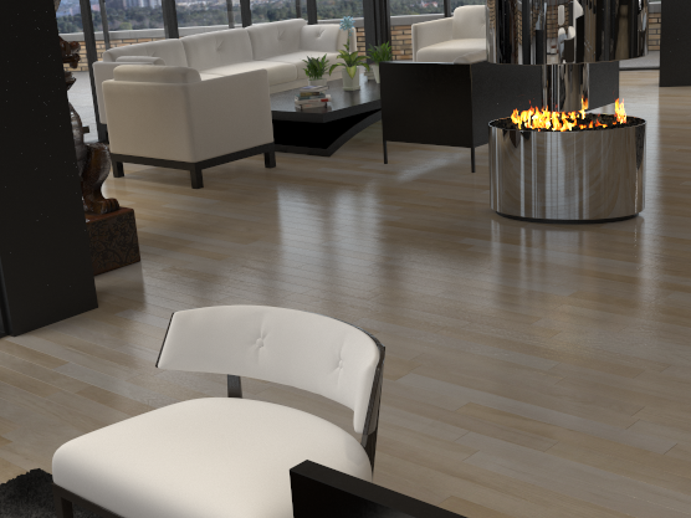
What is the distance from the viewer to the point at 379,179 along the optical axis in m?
7.75

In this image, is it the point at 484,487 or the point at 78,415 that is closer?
the point at 484,487

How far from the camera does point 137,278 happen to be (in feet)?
19.1

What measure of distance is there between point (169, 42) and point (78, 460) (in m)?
7.86

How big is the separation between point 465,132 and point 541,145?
155 centimetres

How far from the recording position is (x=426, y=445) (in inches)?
146

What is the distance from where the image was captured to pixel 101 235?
591 centimetres

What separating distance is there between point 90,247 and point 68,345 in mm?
1095

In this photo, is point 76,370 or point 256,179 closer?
point 76,370

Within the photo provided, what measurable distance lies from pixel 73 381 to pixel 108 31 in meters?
6.28

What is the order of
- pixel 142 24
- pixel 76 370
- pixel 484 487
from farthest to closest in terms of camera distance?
pixel 142 24
pixel 76 370
pixel 484 487

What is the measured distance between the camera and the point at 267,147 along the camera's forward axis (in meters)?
8.34

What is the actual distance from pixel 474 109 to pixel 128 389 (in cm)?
403

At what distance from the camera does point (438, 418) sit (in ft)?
12.8

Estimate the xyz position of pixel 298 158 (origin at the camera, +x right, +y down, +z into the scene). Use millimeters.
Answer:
(-372, -793, 8706)

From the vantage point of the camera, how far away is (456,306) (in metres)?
5.05

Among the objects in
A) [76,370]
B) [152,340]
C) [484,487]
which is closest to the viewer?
[484,487]

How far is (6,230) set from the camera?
16.2 feet

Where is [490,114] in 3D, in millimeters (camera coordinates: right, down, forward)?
(1005, -1003, 7782)

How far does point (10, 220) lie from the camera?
4938 mm

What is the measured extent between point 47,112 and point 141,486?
2808mm

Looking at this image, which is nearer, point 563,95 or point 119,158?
point 563,95

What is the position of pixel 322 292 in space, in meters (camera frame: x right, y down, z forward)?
(-0.11, 0.17, 5.38)
